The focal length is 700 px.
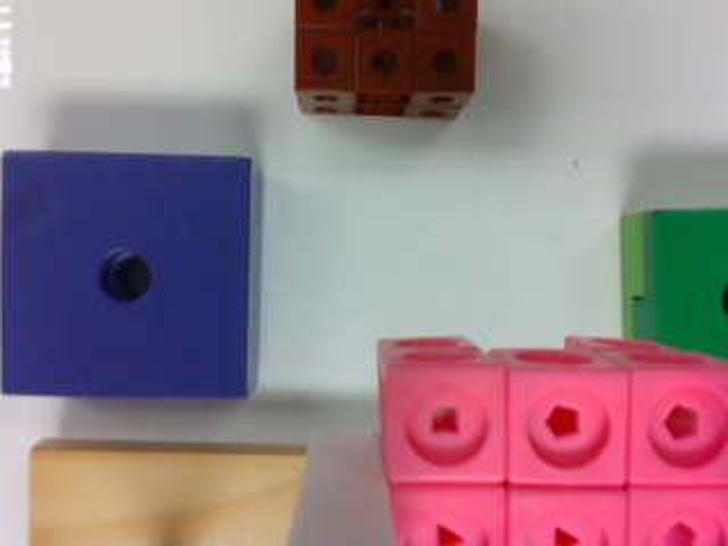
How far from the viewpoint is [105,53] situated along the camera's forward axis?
0.25m

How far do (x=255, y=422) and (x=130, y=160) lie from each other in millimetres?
103

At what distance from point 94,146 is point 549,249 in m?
0.17

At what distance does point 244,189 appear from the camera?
226 mm

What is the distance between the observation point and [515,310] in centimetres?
25.9

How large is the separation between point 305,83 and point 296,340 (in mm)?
93

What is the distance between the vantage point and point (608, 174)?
0.845 ft

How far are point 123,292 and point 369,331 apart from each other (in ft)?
0.29

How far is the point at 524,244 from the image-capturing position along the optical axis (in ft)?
0.85

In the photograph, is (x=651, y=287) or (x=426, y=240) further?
(x=426, y=240)

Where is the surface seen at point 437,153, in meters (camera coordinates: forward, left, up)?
(0.256, -0.027, 0.043)

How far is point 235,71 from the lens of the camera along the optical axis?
253mm

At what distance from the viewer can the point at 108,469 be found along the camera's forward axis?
0.778 feet

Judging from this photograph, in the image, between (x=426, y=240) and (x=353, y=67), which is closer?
(x=353, y=67)

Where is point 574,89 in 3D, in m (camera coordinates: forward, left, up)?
(0.256, -0.076, 0.066)

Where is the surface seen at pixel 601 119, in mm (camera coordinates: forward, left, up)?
(257, -86, 55)

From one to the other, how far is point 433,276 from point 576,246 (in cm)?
5.4

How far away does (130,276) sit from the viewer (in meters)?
0.25

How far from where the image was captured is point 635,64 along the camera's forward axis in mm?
256

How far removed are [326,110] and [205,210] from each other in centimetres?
5.7
